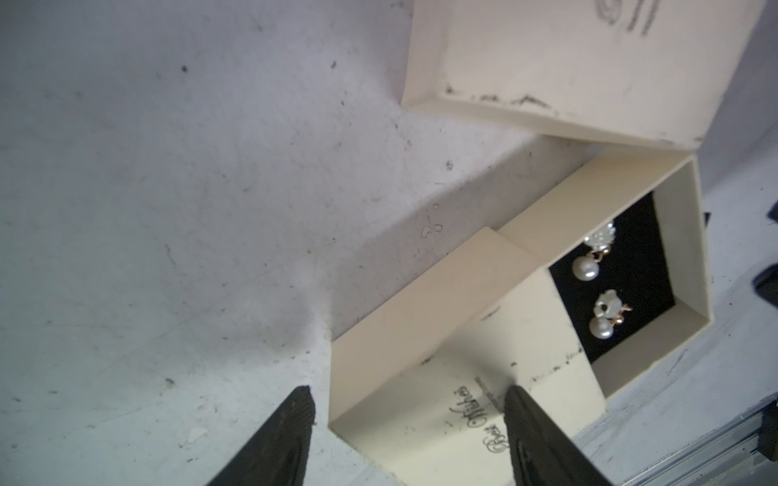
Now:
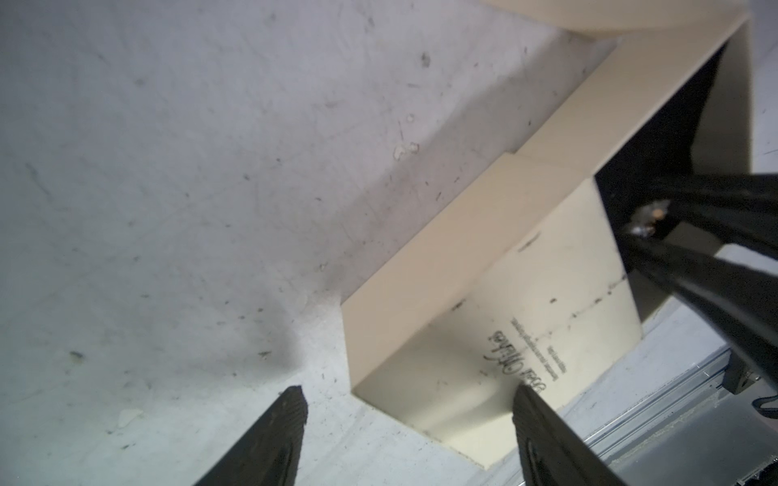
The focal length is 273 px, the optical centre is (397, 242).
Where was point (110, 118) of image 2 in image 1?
[223, 212]
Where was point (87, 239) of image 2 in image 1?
[193, 294]
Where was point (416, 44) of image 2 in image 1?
[442, 155]
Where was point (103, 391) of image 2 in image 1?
[181, 410]
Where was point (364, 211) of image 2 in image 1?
[395, 275]
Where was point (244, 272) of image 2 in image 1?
[299, 321]
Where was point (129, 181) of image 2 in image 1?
[228, 254]
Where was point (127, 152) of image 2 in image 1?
[230, 234]
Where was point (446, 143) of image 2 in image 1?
[465, 224]
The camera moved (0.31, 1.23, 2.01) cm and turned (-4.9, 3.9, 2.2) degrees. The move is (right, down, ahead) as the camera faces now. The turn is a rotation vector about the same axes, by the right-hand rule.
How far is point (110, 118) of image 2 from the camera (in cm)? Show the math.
In image 1: (223, 212)
Lens distortion: small
With the camera's turn undone = (223, 212) rotated by (4.9, -3.9, -2.2) degrees = (192, 194)
Parallax in x = 192 - 110 = 82 px
Pixels from centre = 192 - 397 = -205 px
Depth = (focal length × move right - pixels from centre × move ahead) / parallax = (273 × 0.31 - (-205) × 2.01) / 82 = (84.63 - (-412.05)) / 82 = 496.68 / 82 = 6.1 cm
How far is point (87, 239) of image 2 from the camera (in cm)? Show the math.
In image 1: (193, 294)
Lens distortion: small
With the camera's turn undone = (193, 294) rotated by (4.9, -3.9, -2.2) degrees = (168, 281)
Parallax in x = 168 - 87 = 81 px
Pixels from centre = 168 - 397 = -229 px
Depth = (focal length × move right - pixels from centre × move ahead) / parallax = (273 × 0.31 - (-229) × 2.01) / 81 = (84.63 - (-460.29)) / 81 = 544.92 / 81 = 6.7 cm
